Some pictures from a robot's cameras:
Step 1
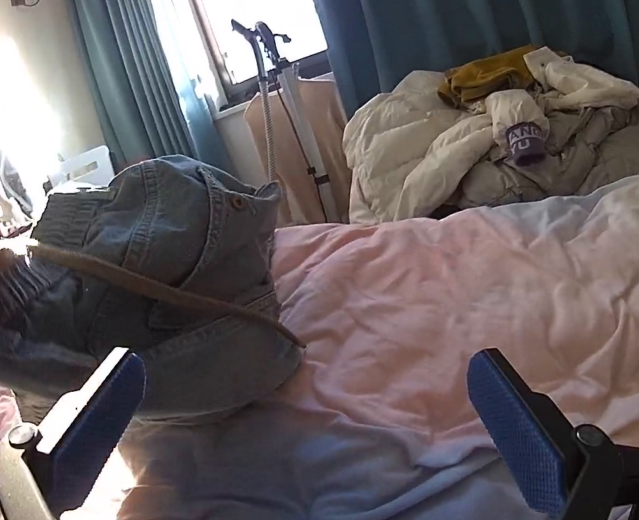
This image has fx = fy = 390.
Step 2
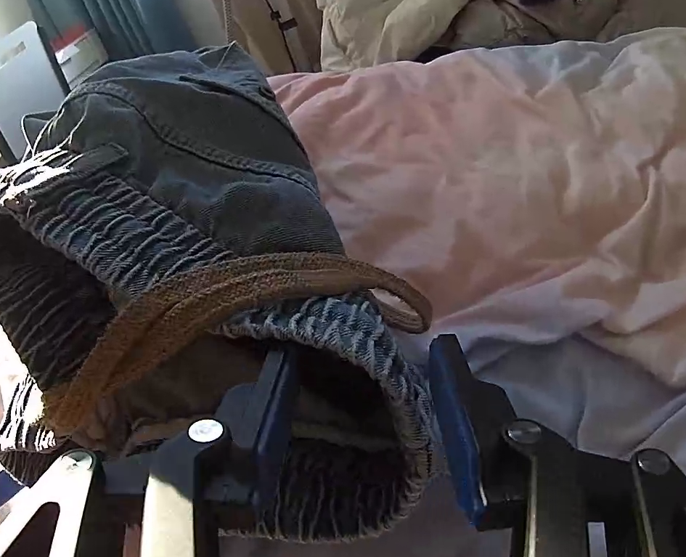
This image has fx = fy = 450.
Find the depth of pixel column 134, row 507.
roughly 2.7 in
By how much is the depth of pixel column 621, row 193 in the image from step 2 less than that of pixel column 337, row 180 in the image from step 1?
42.4 in
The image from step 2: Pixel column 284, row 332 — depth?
roughly 4.3 in
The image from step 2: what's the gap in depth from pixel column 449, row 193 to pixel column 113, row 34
roughly 43.5 in
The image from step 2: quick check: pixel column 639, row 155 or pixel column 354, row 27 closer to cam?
pixel column 639, row 155
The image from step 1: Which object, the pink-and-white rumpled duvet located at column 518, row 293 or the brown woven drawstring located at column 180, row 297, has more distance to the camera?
the pink-and-white rumpled duvet
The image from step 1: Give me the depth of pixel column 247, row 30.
roughly 44.3 in
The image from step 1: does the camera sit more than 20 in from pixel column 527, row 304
no
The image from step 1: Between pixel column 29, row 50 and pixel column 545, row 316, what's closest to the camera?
pixel column 545, row 316
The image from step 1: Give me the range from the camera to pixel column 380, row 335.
roughly 12.9 in
